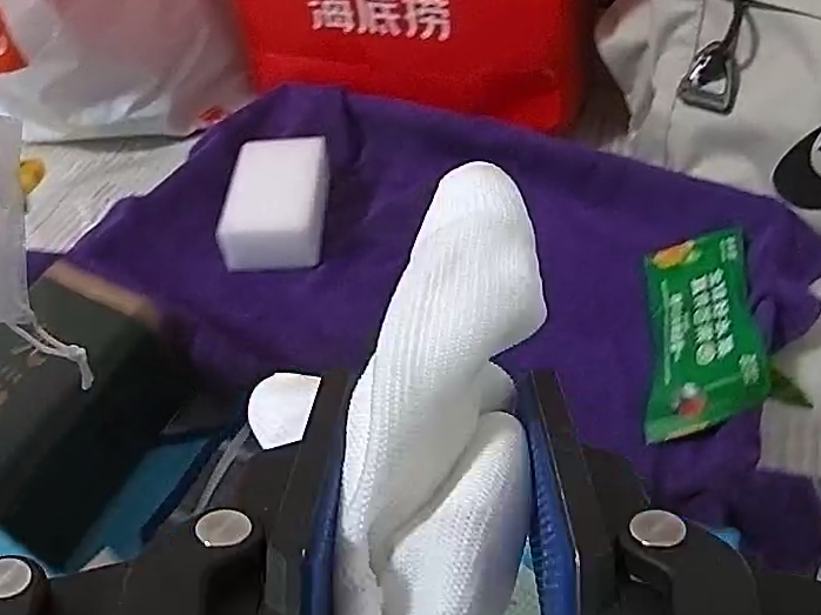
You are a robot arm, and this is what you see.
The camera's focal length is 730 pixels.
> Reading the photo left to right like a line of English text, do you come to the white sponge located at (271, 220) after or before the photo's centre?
before
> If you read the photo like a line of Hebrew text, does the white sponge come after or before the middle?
after
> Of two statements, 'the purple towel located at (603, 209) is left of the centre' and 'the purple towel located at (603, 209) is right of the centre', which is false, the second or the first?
the first
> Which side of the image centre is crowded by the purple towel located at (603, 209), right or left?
right
